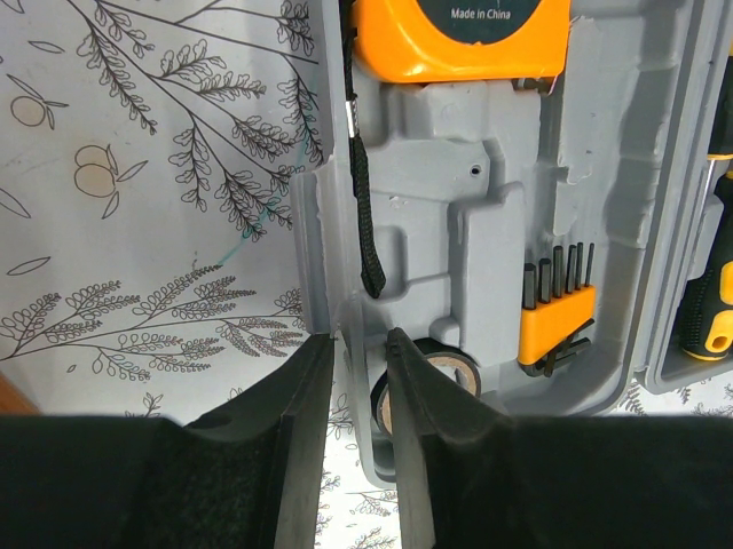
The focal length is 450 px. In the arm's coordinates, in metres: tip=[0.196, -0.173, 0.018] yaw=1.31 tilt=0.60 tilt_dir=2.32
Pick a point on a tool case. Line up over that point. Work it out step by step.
Tool case: at (493, 174)
Where the gripper would land: (357, 336)
Offset right in the picture: about 0.044 m
Offset up in the picture: about 0.052 m
Picture right, in the arm's axes = (cos(yaw), sin(yaw)) = (cos(1.31), sin(1.31)) = (0.258, 0.966)
Picture up, in the arm's axes = (-sin(yaw), cos(yaw)) = (-0.966, 0.258)
Move = offset right * picture right + offset up * picture up = 0.044 * (0.258, 0.966) + 0.052 * (-0.966, 0.258) = (-0.039, 0.056) m
New position = tip + move = (0.196, -0.173) + (-0.039, 0.056) = (0.157, -0.117) m
Distance to move = sqrt((-0.039)^2 + 0.056^2) = 0.068 m
Lined up already (within 0.02 m)? 0.068 >= 0.02, so no
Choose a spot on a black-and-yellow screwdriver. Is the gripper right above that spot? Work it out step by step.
Black-and-yellow screwdriver: at (706, 308)
Where the gripper would land: (357, 336)
Offset right in the picture: about 0.158 m
Offset up in the picture: about -0.010 m (measured parallel to the ground, though from here the point appears above the landing spot)
Picture right, in the arm's axes = (cos(yaw), sin(yaw)) = (cos(1.31), sin(1.31)) = (0.258, 0.966)
Picture up, in the arm's axes = (-sin(yaw), cos(yaw)) = (-0.966, 0.258)
Move = offset right * picture right + offset up * picture up = 0.158 * (0.258, 0.966) + (-0.010) * (-0.966, 0.258) = (0.050, 0.150) m
New position = tip + move = (0.196, -0.173) + (0.050, 0.150) = (0.246, -0.023) m
Distance to move = sqrt(0.050^2 + 0.150^2) = 0.158 m
Lined up (within 0.02 m)? 0.158 >= 0.02, so no
